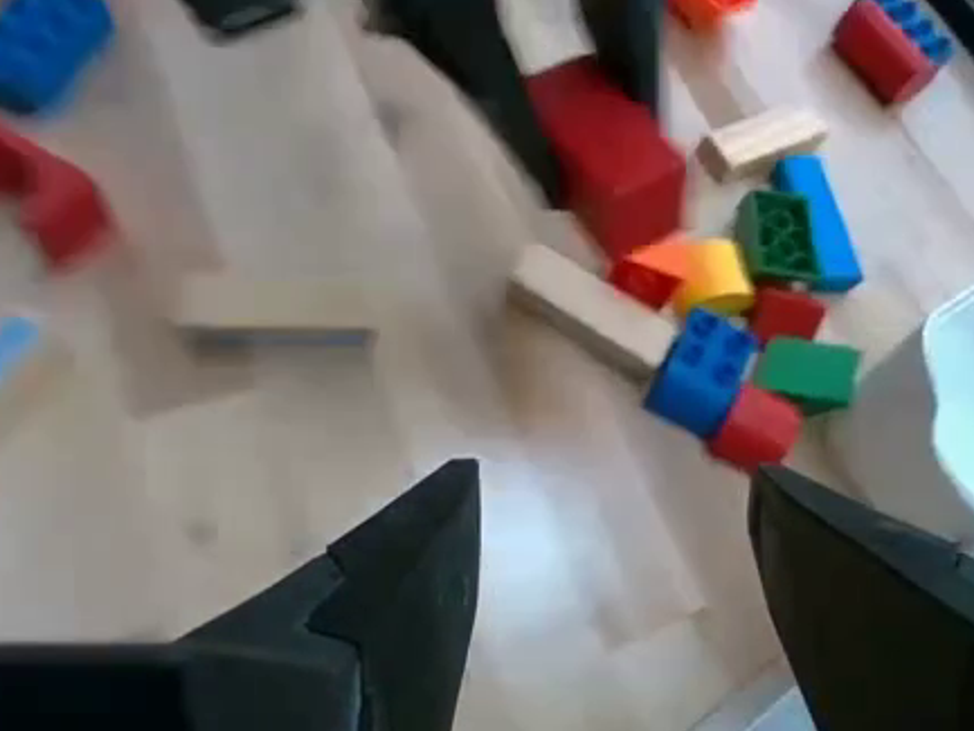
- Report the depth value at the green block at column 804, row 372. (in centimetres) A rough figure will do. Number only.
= 33
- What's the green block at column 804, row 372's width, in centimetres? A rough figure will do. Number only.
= 4
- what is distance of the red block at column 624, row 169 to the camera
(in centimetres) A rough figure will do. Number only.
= 21
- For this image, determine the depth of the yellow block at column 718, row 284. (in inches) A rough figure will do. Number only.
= 13
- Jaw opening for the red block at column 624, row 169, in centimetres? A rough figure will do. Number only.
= 3
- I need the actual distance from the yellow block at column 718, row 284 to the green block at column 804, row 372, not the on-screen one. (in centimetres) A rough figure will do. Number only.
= 5
